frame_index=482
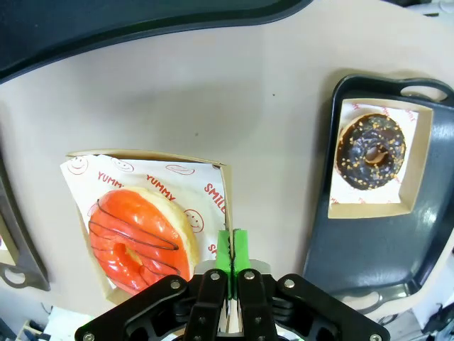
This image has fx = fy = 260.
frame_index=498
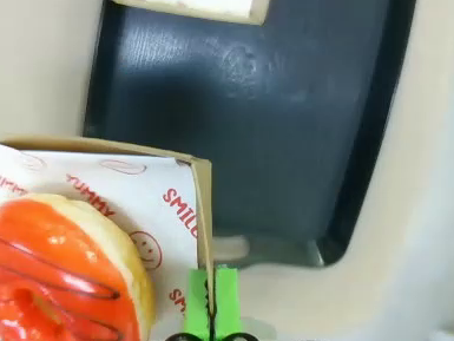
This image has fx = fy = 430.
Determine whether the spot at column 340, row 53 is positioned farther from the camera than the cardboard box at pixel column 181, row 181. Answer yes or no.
yes
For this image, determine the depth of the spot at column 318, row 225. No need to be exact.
45 cm
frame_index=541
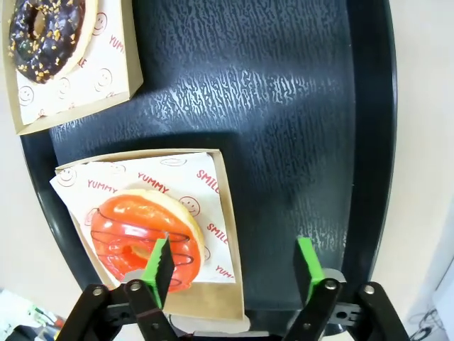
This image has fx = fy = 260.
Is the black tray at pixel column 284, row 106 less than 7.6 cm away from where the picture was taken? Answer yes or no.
no
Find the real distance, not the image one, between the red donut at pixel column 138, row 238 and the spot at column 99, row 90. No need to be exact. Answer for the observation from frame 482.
22 cm
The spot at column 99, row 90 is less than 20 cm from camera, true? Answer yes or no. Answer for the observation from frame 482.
no
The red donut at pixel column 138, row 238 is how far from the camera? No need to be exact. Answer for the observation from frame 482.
14 cm
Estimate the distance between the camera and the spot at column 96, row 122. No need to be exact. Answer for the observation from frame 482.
29 cm
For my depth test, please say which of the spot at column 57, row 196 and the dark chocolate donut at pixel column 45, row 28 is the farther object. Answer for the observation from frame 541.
the spot at column 57, row 196
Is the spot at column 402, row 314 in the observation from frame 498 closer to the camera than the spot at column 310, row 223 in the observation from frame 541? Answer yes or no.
no
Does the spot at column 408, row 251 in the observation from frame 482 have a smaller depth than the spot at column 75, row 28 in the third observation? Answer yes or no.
no
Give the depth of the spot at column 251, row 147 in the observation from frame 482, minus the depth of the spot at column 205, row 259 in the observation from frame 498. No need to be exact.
17 cm
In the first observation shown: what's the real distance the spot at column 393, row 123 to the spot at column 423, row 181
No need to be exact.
14 cm
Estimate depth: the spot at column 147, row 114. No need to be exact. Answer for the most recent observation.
17 cm
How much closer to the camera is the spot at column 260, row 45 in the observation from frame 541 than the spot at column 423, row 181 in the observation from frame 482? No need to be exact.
17 cm
